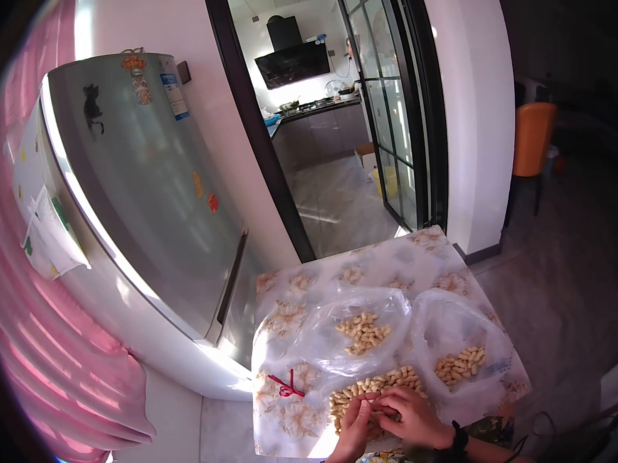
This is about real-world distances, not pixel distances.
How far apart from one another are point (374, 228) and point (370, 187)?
0.570 meters

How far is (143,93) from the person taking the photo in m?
0.393

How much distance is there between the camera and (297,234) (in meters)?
1.074

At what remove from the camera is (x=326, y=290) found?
67.7 centimetres

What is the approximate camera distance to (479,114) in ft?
2.200

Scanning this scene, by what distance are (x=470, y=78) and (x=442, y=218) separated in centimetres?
71.0

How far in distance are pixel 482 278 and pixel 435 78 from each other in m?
1.079

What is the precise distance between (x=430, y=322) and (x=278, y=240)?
716mm

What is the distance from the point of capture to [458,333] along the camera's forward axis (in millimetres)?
427

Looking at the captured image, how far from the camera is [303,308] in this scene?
649mm

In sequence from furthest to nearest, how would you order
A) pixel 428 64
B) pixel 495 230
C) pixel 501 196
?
1. pixel 495 230
2. pixel 501 196
3. pixel 428 64

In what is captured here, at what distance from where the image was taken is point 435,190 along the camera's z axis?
1007 millimetres

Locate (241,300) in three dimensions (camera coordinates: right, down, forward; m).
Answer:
(-0.212, 0.211, 0.684)

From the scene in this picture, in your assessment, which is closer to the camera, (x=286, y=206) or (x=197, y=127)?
(x=197, y=127)

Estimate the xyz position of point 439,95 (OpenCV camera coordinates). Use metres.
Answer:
(0.503, -0.546, 0.722)

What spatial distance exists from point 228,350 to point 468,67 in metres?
1.261

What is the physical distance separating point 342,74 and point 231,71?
257.1 cm

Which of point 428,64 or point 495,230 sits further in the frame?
point 495,230

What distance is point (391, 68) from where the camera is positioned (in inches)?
45.18

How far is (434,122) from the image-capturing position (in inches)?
31.86

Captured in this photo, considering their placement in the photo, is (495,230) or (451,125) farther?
(495,230)

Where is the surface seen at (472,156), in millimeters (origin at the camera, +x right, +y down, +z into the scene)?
(680, -317, 781)

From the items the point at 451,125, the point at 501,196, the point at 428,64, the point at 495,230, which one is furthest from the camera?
the point at 495,230
